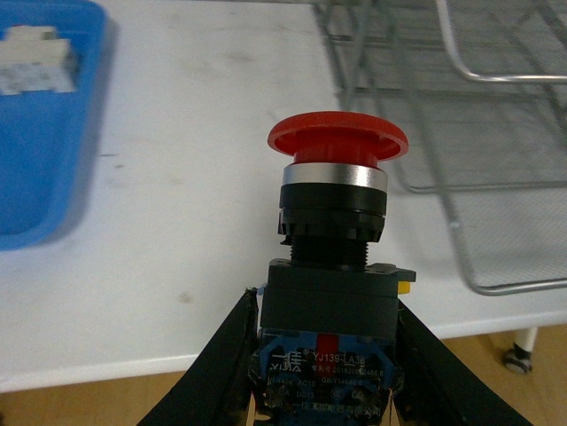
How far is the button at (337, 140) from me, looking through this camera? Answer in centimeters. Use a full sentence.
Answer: The button at (337, 140) appears at a camera distance of 7.9 centimeters.
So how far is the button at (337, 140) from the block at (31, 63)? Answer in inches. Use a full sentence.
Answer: The vector from the button at (337, 140) to the block at (31, 63) has a length of 15.8 inches.
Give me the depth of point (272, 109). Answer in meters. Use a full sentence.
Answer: From where the picture was taken, point (272, 109) is about 0.407 meters away.
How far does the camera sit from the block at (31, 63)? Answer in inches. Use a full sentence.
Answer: From the lens, the block at (31, 63) is about 13.7 inches away.
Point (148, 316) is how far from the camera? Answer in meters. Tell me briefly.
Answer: The camera is separated from point (148, 316) by 0.280 meters.
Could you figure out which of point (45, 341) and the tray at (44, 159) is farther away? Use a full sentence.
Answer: Out of point (45, 341) and the tray at (44, 159), the one further from the camera is the tray at (44, 159).
